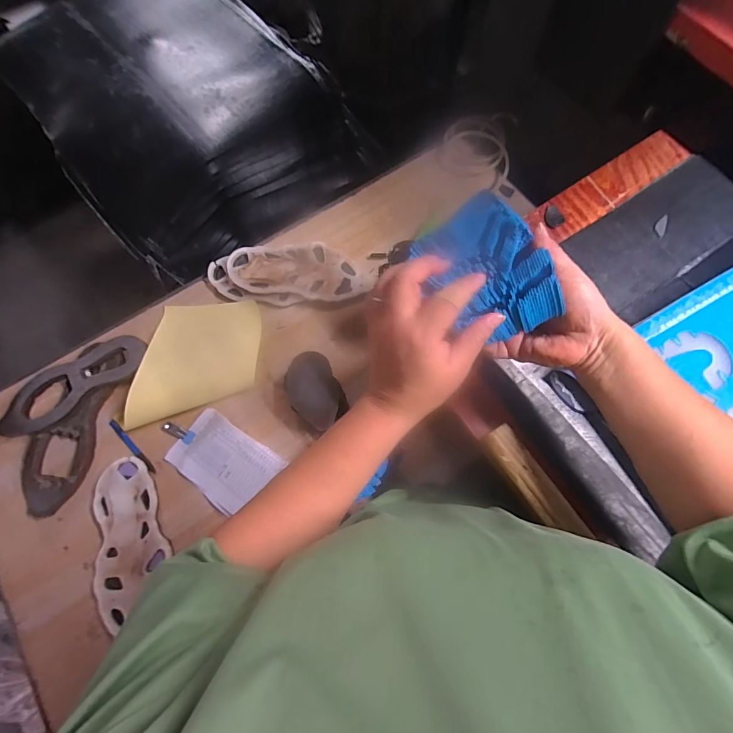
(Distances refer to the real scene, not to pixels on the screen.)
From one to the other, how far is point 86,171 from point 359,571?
3.593ft

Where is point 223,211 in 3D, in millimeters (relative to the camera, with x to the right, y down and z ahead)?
(-330, -358, 893)

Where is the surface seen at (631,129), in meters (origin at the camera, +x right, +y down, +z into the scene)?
(0.427, -0.382, 0.624)

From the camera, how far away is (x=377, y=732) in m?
0.161

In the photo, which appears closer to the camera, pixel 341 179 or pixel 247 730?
pixel 247 730

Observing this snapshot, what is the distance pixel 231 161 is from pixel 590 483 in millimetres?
944

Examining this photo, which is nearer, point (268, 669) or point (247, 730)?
point (247, 730)

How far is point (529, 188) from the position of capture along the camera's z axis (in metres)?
0.817

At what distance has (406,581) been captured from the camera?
0.226m

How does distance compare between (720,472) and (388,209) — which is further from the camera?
(388,209)

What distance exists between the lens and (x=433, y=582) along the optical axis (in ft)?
0.741

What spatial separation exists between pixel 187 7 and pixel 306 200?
60.6cm

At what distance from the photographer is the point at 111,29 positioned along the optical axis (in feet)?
3.288

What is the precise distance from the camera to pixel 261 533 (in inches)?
11.75

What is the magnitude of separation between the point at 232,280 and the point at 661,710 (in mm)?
779

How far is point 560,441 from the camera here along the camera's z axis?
441mm

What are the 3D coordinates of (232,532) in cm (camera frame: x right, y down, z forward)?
(-10.5, 13.0, 30.3)

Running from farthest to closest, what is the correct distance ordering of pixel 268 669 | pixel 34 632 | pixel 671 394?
pixel 34 632 → pixel 671 394 → pixel 268 669

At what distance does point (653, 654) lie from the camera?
0.593 ft

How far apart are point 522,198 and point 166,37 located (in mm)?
989

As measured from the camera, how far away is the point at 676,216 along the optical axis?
52.6 cm

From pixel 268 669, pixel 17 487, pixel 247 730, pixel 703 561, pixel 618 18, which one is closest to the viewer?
pixel 247 730

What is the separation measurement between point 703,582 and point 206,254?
1037 millimetres
